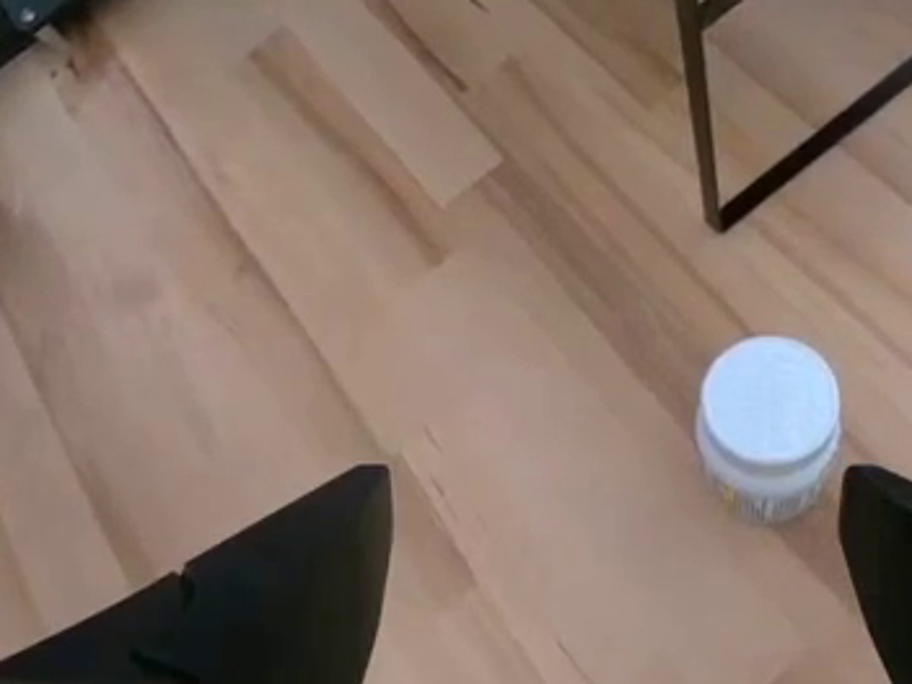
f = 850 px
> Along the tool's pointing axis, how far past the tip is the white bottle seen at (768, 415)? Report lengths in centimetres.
14.8 centimeters
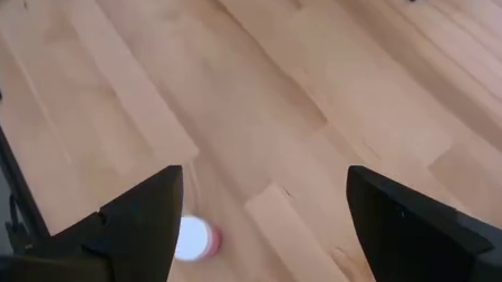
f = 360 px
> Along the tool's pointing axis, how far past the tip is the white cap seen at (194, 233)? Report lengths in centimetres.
16.6 centimeters
